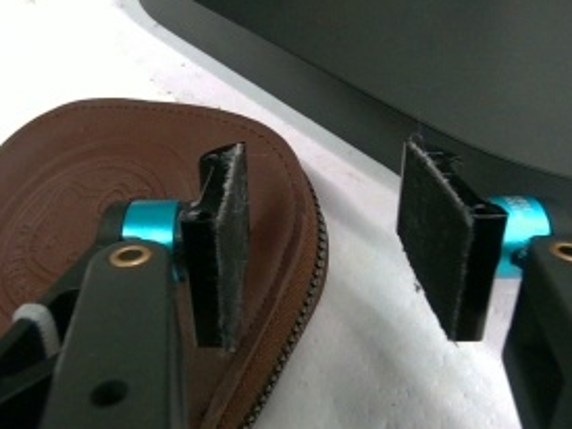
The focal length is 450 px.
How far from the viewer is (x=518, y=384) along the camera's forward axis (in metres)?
0.07

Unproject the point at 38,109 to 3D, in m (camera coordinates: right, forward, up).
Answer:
(-0.105, 0.191, 0.045)

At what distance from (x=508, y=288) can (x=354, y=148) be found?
6.4 cm

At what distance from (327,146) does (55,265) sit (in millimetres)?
88

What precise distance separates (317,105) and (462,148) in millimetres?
53

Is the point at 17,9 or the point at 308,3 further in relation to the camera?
the point at 17,9

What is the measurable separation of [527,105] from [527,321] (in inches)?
3.90

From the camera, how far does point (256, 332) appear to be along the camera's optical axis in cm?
9.8

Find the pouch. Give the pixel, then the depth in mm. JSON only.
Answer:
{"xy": [57, 228], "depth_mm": 119}

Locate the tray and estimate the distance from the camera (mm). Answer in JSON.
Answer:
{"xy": [523, 71], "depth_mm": 149}

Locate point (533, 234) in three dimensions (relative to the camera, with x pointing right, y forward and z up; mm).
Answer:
(41, 73, -3)

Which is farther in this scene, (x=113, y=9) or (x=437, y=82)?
(x=113, y=9)

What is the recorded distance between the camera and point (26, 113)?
19.1 centimetres

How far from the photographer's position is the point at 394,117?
0.12 m

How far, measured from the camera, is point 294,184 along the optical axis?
4.39 inches

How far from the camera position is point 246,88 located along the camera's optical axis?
0.17m

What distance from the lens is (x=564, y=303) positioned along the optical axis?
0.06 meters

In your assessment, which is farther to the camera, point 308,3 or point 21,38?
point 21,38

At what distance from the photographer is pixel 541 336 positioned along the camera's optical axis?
0.208ft
